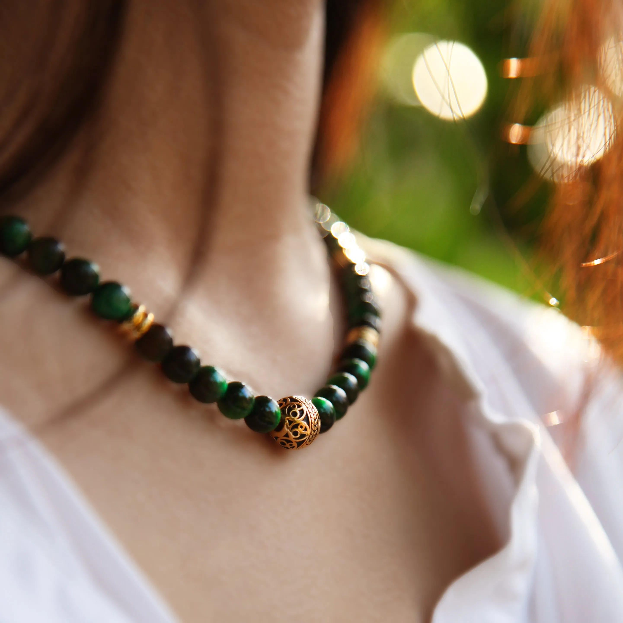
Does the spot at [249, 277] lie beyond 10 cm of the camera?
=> yes
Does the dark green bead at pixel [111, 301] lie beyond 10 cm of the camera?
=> yes
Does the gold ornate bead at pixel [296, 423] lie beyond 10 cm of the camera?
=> yes
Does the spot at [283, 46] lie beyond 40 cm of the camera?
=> no
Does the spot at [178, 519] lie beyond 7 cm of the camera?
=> yes
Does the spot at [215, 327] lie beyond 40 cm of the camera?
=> no
